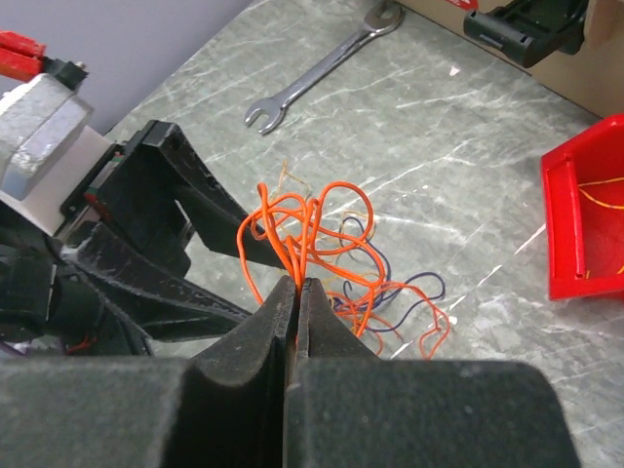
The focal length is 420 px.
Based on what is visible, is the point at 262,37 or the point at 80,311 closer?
the point at 80,311

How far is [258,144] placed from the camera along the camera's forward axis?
1.650ft

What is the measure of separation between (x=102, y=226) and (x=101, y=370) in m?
0.192

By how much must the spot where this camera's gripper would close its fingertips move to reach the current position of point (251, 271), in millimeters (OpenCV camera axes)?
(-59, 21, 293)

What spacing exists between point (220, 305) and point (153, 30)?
522mm

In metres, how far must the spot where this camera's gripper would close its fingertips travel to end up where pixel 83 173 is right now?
0.134

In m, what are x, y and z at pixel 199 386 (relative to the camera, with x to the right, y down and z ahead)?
(-0.010, 0.013, 0.037)

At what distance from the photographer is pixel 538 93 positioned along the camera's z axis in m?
0.395

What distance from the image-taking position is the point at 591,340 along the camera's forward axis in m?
0.309

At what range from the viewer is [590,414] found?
294 mm

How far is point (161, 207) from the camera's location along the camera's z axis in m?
0.254

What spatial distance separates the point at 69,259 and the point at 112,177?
4.6 centimetres

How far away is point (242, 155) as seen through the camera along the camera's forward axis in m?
0.507

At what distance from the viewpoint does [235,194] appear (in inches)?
19.18

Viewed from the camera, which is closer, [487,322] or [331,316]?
[331,316]

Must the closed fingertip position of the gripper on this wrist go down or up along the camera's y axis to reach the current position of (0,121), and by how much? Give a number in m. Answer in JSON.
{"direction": "up", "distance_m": 0.061}

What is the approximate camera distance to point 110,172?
0.215m

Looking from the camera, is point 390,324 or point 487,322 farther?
point 390,324

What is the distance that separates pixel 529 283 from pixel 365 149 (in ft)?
0.674

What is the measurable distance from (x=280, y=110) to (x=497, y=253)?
292 mm

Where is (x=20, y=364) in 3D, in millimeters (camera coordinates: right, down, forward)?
(-23, 10, 34)

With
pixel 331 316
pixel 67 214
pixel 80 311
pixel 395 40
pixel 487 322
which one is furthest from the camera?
pixel 395 40

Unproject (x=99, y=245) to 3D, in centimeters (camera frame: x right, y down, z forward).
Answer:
(-10.1, 0.5, 20.2)

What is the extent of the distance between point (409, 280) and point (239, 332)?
30.2cm

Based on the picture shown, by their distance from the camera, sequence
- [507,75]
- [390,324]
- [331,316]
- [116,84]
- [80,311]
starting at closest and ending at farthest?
1. [331,316]
2. [390,324]
3. [507,75]
4. [80,311]
5. [116,84]

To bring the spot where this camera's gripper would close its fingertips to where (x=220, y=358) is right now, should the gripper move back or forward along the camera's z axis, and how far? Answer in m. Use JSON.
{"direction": "back", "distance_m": 0.073}

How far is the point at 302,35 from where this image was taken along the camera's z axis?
543 mm
